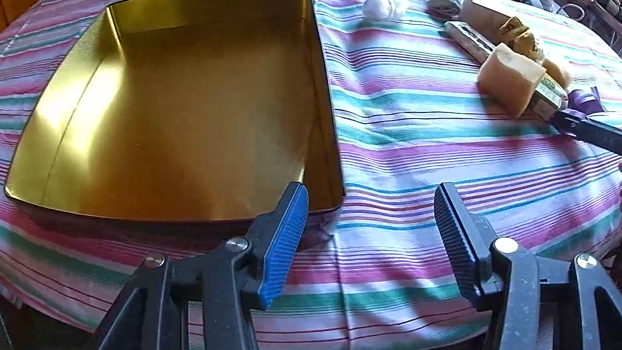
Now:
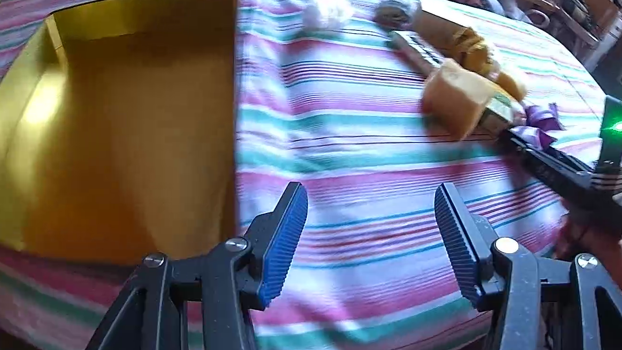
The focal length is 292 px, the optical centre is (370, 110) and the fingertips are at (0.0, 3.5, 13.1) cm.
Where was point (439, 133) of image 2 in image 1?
[496, 111]
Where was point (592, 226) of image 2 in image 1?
out of view
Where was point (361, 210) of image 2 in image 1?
[435, 176]
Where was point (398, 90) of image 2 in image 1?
[457, 74]
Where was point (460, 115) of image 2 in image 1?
[515, 94]
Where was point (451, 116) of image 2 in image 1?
[507, 95]
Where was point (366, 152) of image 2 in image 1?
[435, 126]
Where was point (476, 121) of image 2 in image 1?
[529, 100]
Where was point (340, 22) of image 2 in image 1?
[397, 13]
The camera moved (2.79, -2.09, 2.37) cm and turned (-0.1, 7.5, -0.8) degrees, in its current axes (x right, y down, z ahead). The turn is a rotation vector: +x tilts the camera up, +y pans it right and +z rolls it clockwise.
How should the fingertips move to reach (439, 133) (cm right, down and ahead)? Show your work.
In image 1: (496, 111)
Lens distortion: small
With the camera's turn undone = (496, 111) rotated by (0.1, -7.5, 0.8) degrees = (453, 112)
Disparity in y = 112 - 133 = -21 px
Pixels from centre = 112 - 110 = 2 px
Depth = (focal length × move down - pixels from centre × move ahead) / disparity = (292 × (-2.09) - 2 × 2.37) / (-21) = (-610.28 - 4.74) / (-21) = -615.02 / (-21) = 29.3 cm
Right of the camera ≈ 7.1 cm
Down from the camera ≈ 2.3 cm
From the fingertips = (right, down, depth) - fingertips = (7.1, 2.3, 29.3) - (0.0, 3.5, 13.1) = (7.1, -1.2, 16.2) cm
If I closed now, would that point be between the fingertips? no
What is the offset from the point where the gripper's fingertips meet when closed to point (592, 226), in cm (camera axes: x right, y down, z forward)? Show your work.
In image 1: out of view, so can't triangulate
Depth by eye ≈ 18.2 cm
Right of the camera ≈ 19.1 cm
Down from the camera ≈ 10.0 cm
From the fingertips = (right, down, depth) - fingertips = (19.1, 10.0, 18.2) - (0.0, 3.5, 13.1) = (19.1, 6.5, 5.1) cm
If I closed now, would that point be between the fingertips? no
